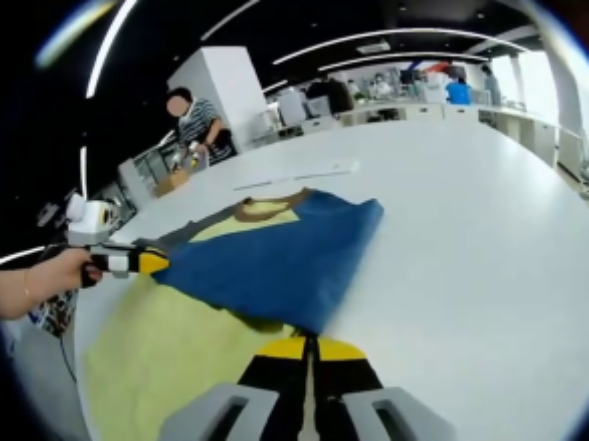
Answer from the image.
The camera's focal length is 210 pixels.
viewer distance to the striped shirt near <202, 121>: 141.7 cm
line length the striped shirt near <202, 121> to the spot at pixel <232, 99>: 151.8 cm
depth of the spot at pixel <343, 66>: 440.0 cm
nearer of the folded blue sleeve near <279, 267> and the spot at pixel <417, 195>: The folded blue sleeve near <279, 267>
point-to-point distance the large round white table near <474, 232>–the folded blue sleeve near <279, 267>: 17.8 cm
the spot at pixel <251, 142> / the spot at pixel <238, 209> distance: 273.0 cm
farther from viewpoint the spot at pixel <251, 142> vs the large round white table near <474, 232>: The spot at pixel <251, 142>
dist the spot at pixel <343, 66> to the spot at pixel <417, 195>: 609.0 cm
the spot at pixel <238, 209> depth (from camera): 34.9 cm
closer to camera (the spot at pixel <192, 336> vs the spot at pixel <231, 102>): The spot at pixel <192, 336>
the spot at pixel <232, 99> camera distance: 256.6 cm
